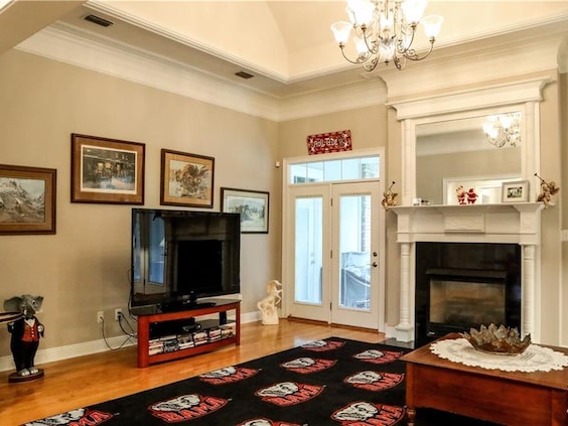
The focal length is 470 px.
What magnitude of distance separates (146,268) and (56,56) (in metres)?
2.14

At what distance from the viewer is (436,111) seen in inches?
209

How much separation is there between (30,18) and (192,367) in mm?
3036

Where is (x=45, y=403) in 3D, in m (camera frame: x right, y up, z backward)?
(-1.66, -1.32, -3.28)

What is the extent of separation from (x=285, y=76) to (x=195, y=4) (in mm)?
1493

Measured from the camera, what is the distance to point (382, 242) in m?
5.79

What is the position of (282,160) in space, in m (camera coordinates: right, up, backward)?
(-0.02, 0.75, -6.79)

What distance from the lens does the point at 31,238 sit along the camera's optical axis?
4193 mm

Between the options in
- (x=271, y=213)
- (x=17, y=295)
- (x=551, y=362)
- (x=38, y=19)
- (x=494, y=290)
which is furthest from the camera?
(x=271, y=213)

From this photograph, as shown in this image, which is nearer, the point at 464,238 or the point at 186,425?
the point at 186,425

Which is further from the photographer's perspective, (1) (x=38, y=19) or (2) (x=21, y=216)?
(2) (x=21, y=216)

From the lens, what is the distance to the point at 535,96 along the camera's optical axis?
4.70 meters

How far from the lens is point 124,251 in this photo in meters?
4.92

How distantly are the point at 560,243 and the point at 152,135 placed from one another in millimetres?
4316

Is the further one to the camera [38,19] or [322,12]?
[322,12]

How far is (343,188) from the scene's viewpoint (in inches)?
244

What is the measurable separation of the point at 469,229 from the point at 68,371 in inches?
160

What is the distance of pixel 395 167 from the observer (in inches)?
221

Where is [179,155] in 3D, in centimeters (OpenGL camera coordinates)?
(-120, 66, -544)

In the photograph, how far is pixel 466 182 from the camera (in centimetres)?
509

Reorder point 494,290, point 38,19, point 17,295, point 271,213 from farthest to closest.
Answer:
point 271,213, point 494,290, point 17,295, point 38,19

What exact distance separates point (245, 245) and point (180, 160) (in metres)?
1.51

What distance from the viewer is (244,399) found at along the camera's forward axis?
11.1 feet
